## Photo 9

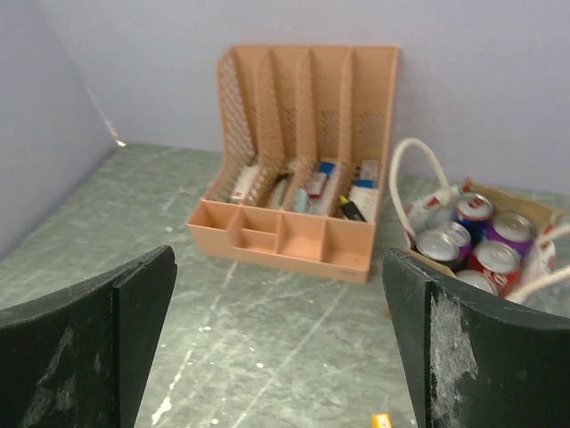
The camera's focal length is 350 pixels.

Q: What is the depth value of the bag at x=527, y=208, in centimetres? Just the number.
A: 50.1
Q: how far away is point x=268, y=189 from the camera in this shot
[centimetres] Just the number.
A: 74.9
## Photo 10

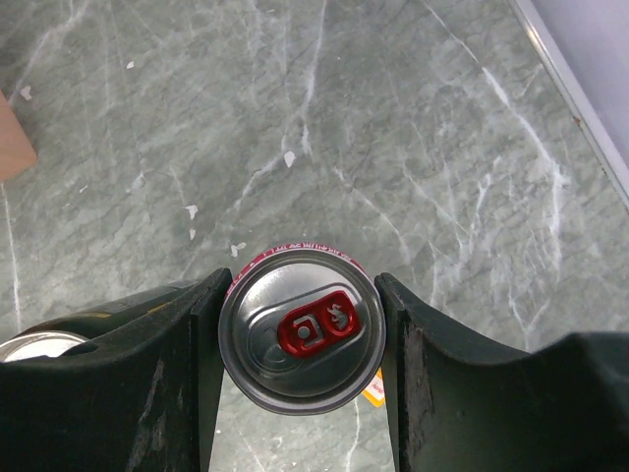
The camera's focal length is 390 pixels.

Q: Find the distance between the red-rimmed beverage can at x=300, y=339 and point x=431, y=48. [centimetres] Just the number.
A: 24.6
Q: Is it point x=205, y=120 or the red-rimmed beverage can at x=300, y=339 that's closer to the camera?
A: red-rimmed beverage can at x=300, y=339
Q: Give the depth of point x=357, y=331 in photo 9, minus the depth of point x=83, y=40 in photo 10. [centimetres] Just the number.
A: 27.1
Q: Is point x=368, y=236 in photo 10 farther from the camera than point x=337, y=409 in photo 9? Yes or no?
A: No.
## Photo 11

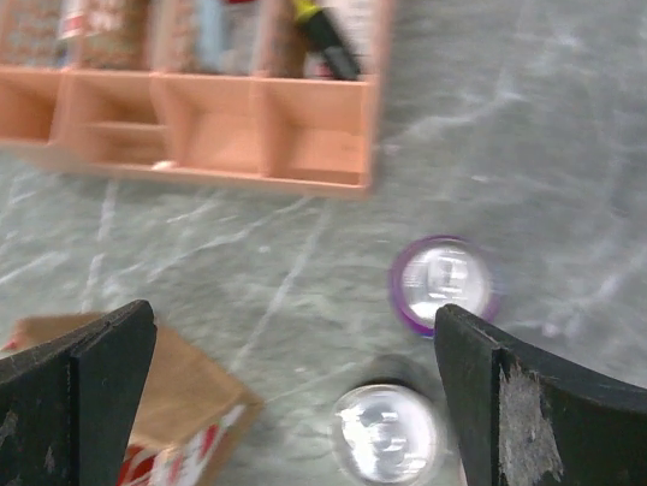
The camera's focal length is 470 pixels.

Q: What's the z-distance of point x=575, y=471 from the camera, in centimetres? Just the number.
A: 7.0
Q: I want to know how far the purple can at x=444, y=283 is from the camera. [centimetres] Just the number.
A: 27.8
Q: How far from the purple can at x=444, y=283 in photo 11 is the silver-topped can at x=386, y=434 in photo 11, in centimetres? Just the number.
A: 9.2
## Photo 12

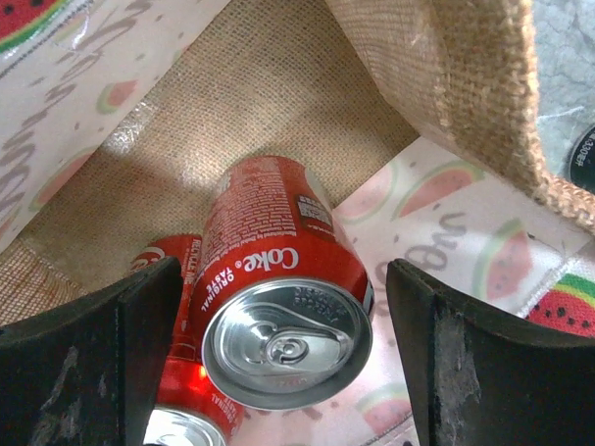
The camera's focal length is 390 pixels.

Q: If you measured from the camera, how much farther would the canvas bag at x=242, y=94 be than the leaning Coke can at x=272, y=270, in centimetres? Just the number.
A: 7.9
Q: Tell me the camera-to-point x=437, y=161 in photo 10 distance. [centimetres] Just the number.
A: 27.4
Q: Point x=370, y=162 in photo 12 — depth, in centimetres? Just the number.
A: 21.7
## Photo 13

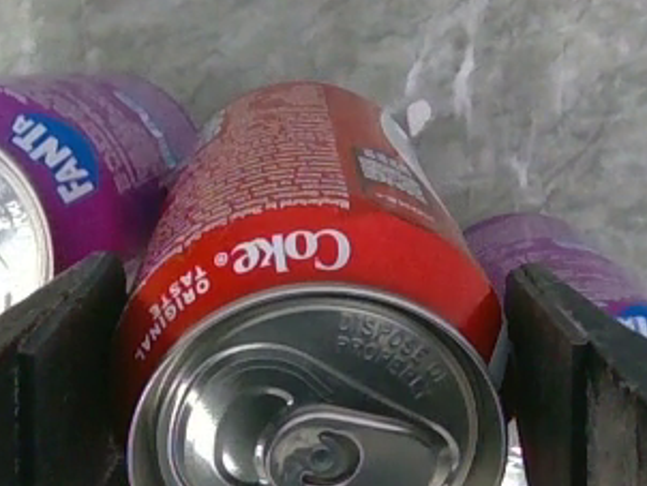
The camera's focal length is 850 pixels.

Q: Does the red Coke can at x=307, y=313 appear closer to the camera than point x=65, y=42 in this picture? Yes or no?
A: Yes.
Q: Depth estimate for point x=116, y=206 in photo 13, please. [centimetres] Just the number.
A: 18.3
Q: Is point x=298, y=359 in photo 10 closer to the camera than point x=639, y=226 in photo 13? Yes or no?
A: Yes.
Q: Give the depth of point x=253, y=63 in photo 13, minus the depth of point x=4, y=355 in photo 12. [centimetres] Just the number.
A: 19.9
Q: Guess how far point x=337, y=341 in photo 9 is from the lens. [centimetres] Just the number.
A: 53.9
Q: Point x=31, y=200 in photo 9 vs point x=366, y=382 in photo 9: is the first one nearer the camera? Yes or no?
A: No.
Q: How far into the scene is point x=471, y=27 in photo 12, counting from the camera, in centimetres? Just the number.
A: 6.2
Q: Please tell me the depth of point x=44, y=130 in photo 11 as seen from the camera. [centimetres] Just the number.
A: 44.8
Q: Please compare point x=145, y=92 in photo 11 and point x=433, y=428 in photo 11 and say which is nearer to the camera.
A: point x=433, y=428 in photo 11
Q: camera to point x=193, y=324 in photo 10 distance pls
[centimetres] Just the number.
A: 9.8
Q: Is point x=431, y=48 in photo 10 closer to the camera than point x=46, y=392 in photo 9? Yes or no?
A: No.
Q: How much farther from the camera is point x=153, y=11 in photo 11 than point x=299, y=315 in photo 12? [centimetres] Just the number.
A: 32.6
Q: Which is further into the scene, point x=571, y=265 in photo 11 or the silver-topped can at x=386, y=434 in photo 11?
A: point x=571, y=265 in photo 11
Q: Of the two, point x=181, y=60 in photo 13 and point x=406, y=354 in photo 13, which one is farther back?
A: point x=181, y=60 in photo 13
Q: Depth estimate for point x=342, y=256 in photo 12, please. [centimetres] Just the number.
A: 12.1
